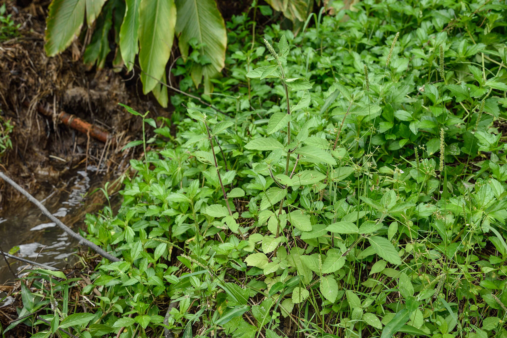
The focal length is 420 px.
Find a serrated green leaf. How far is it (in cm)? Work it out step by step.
Location: (316, 155)
Opposite edges: (296, 149), (335, 161)
Apparent size = sqrt((335 - 296)^2 + (161 - 149)^2) = 41 px
Real size: about 10.7 cm
Depth = focal length * real size / apparent size = 420 * 10.7 / 41 = 109.6 cm
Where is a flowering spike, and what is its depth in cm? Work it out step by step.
Location: (441, 150)
Opposite edges: (441, 171), (442, 128)
Apparent size = sqrt((442 - 441)^2 + (171 - 128)^2) = 43 px
Real size: about 11.7 cm
Depth = focal length * real size / apparent size = 420 * 11.7 / 43 = 114.3 cm
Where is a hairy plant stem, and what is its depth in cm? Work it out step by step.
Location: (288, 143)
Opposite edges: (276, 237), (281, 64)
Apparent size = sqrt((281 - 276)^2 + (237 - 64)^2) = 173 px
Real size: about 47.7 cm
Depth = focal length * real size / apparent size = 420 * 47.7 / 173 = 115.8 cm
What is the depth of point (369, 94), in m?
1.55
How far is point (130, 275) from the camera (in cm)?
136.7
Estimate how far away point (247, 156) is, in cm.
158.8
